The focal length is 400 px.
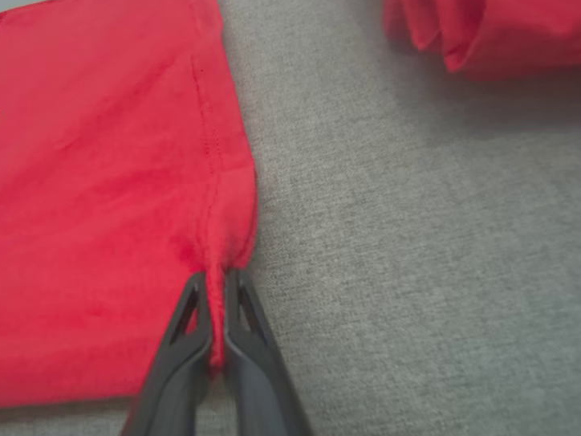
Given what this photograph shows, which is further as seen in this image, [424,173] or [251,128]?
[251,128]

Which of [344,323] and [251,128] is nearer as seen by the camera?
[344,323]

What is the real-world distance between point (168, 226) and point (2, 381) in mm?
72

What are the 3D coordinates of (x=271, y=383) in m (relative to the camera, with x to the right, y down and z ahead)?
(-0.003, 0.028, 0.065)

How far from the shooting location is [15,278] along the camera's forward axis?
0.414ft

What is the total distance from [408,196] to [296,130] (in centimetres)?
5.0

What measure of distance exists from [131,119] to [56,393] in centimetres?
12.2

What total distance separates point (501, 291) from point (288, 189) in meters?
0.071

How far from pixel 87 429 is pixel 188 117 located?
12.6cm

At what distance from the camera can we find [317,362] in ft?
0.375

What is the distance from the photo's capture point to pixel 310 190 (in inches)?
5.75

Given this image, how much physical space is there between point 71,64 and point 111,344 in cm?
18.6

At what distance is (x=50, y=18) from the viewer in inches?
10.50

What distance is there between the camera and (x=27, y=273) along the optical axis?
127mm

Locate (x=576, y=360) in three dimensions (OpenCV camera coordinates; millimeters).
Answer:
(71, 36, 109)

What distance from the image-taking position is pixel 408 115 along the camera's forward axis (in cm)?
16.0

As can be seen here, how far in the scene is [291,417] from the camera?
0.196 ft

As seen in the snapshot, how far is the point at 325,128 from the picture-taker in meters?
0.161

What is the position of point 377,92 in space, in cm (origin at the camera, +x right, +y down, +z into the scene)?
(3.3, -4.9, 16.8)

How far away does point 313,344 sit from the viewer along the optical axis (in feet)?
0.384

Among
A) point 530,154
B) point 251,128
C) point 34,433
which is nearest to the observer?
point 34,433

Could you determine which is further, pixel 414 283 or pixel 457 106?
pixel 457 106

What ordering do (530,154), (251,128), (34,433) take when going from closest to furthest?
(34,433), (530,154), (251,128)
